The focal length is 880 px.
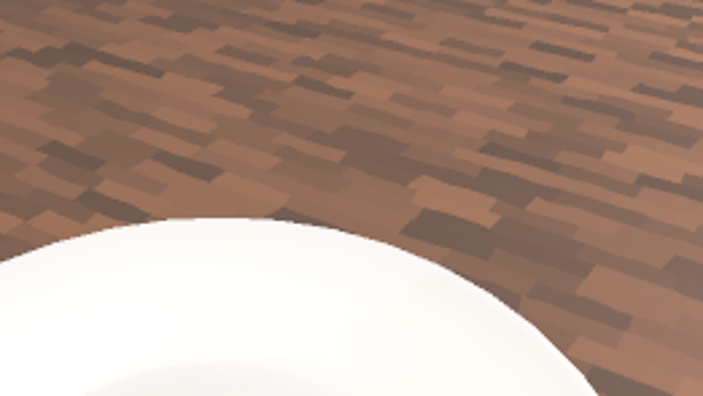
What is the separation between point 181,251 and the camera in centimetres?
25.2

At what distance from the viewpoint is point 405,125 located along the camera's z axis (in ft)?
1.17

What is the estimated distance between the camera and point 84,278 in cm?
24.2

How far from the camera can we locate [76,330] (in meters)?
0.23

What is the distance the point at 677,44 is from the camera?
426mm

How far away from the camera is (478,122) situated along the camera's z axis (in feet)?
1.18

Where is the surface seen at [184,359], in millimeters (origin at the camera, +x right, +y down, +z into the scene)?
(-46, 44, 236)

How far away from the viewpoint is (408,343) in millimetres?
234

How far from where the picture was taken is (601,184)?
0.33 meters

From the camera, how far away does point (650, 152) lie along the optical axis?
345 millimetres
